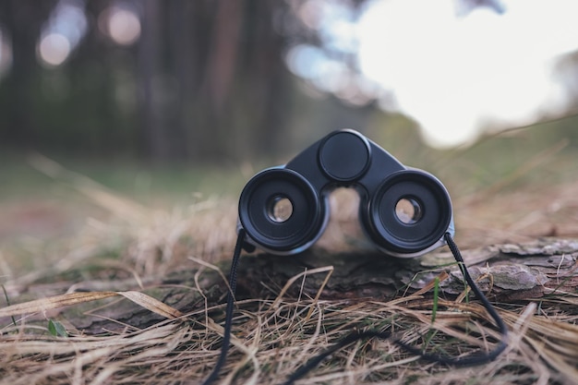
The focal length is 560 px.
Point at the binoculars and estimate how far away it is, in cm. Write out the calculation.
Location: (361, 168)
Edge pixels: (241, 196), (450, 201)
Apparent size = sqrt((450 - 241)**2 + (201 - 196)**2) = 209 px
Physical size ~ 10.2 cm
Depth = focal length * physical size / apparent size = 560 * 10.2 / 209 = 27.3 cm
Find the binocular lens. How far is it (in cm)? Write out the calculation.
Location: (408, 212)
Edge pixels: (373, 240), (442, 186)
Apparent size = sqrt((442 - 373)**2 + (240 - 186)**2) = 88 px
Physical size ~ 4.3 cm
Depth = focal length * physical size / apparent size = 560 * 4.3 / 88 = 27.4 cm
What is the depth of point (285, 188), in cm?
27.1
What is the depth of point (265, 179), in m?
0.269
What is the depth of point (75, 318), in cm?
28.4
